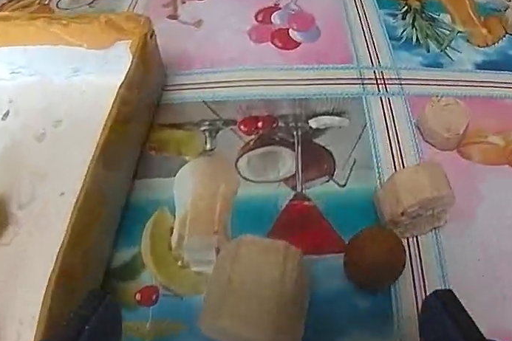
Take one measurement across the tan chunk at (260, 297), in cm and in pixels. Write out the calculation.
Actual size ≈ 3.0 cm
Edge pixels: (208, 284), (307, 309)
Size in the image = √((307 - 208)² + (309 - 284)²) = 102 px
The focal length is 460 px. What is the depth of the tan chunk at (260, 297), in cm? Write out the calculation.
Distance = focal length · actual size / size in the image = 460 · 3.0 / 102 = 13.5 cm
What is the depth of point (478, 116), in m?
0.202
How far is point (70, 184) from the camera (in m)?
0.185
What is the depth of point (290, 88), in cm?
21.6
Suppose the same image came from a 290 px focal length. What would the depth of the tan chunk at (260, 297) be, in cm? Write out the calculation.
Distance = focal length · actual size / size in the image = 290 · 3.0 / 102 = 8.5 cm
